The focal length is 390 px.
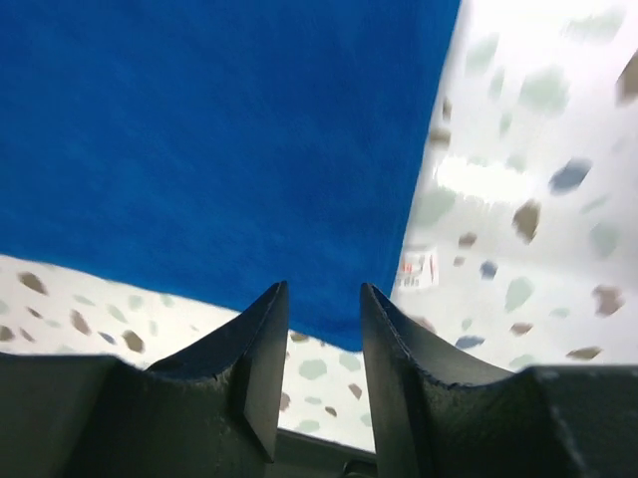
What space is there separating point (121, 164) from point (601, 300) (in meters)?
0.257

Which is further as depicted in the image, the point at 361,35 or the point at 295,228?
the point at 295,228

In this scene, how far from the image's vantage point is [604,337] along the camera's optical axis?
0.206 metres

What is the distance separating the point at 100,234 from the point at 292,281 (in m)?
0.118

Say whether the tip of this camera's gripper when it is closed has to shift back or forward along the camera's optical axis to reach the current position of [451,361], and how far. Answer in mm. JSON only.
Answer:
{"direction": "back", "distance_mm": 75}

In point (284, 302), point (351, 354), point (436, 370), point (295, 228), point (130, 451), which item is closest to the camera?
point (130, 451)

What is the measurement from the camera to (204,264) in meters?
0.226

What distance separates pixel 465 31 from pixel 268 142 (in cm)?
9.5

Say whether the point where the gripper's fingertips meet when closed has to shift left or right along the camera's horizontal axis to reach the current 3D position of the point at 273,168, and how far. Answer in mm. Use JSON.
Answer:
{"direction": "left", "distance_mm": 24}

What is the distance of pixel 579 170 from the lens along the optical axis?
170mm

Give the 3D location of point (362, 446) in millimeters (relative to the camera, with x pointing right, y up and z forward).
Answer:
(26, -147, 283)

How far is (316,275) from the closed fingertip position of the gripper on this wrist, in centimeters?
6.7

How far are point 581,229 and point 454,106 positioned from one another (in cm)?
8.5

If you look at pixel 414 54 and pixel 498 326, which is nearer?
pixel 414 54

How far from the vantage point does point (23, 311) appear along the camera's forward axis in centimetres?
27.8

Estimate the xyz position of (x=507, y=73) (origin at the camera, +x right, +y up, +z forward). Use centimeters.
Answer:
(7.3, 7.0, 15.8)

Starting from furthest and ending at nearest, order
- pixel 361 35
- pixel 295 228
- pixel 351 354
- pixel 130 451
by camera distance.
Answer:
pixel 351 354 → pixel 295 228 → pixel 361 35 → pixel 130 451

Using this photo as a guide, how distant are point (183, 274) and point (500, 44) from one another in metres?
0.199

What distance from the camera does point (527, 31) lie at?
150 mm

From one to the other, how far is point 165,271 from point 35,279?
0.104m

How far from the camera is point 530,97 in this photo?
0.526 ft

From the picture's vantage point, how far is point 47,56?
18.3cm

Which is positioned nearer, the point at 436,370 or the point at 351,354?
the point at 436,370

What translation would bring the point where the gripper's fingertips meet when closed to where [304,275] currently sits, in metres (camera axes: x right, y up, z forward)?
(-0.011, 0.001, 0.068)

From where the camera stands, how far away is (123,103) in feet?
0.615

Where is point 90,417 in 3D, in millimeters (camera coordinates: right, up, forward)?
(-19, -14, 31)

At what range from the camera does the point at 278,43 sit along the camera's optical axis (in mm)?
163
